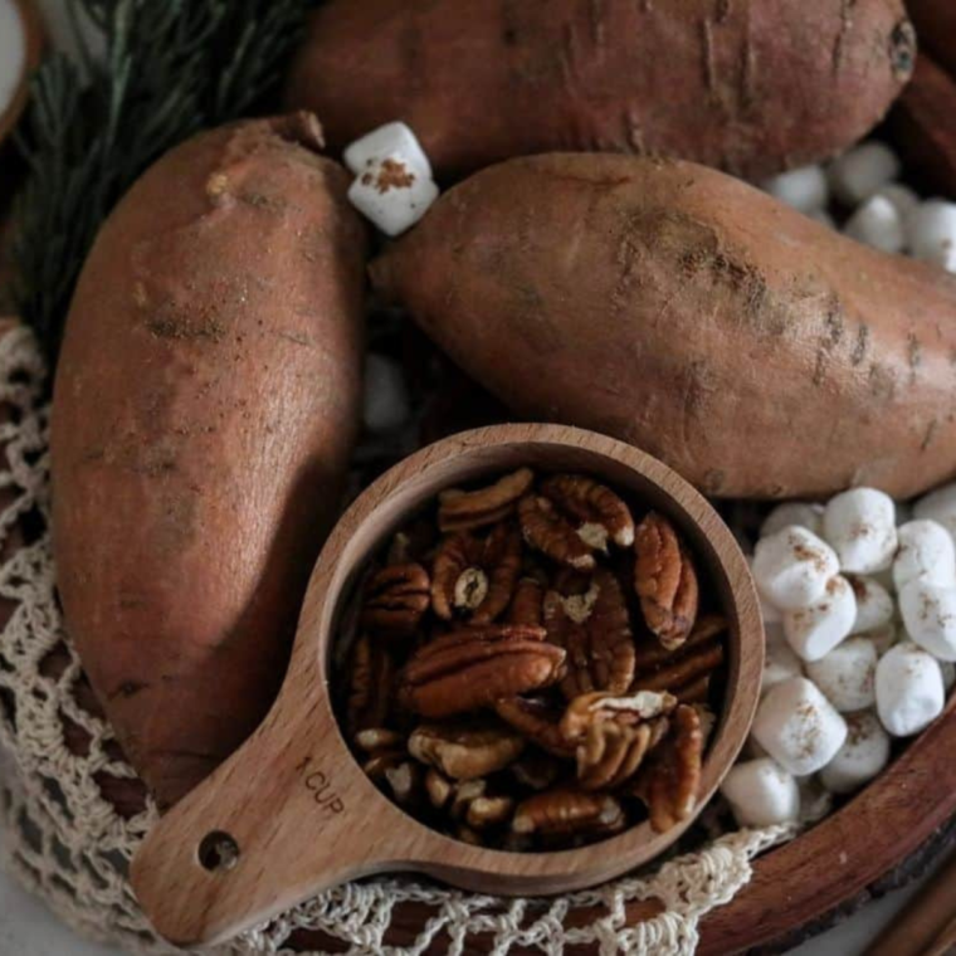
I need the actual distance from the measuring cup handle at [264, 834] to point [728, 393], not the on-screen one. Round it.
I'd say 13 cm.

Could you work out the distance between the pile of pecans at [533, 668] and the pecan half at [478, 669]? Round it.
Estimated: 1 cm.

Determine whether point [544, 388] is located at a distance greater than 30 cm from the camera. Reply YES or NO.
YES

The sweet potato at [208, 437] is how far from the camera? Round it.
43 cm or so.

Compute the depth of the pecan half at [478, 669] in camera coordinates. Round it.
Looks like 41 cm.

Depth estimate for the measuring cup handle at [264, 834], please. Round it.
I'd say 39 cm.

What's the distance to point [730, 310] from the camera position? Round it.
Estimated at 44 cm.

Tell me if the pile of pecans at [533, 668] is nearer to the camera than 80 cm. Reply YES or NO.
YES

